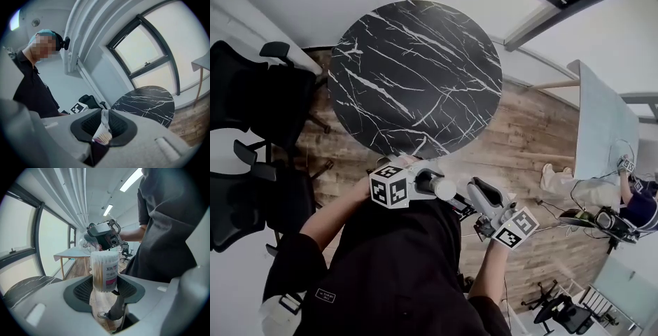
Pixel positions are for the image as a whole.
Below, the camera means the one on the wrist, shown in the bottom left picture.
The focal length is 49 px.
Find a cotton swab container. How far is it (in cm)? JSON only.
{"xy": [104, 271], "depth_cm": 7.4}
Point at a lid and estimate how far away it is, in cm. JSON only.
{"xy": [82, 244], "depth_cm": 13.0}
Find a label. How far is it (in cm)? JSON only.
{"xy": [110, 273], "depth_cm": 7.6}
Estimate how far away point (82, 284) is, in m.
0.060
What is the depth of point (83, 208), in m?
1.137
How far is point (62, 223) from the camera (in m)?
1.302
